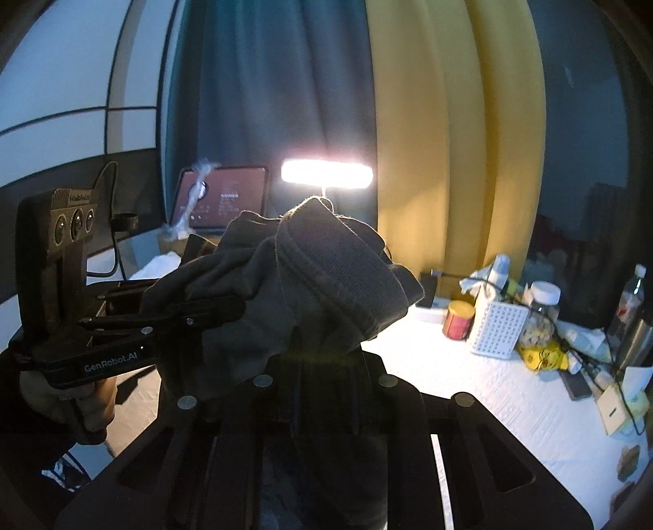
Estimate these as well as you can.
Q1. Not the pixel distance, the real one: how far is the white perforated basket @ (496, 326) from pixel (479, 361) in cm?
A1. About 7.0cm.

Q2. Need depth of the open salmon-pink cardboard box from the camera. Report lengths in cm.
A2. Open salmon-pink cardboard box not found.

Q3. Do you see a red can anywhere?
A3. Yes.

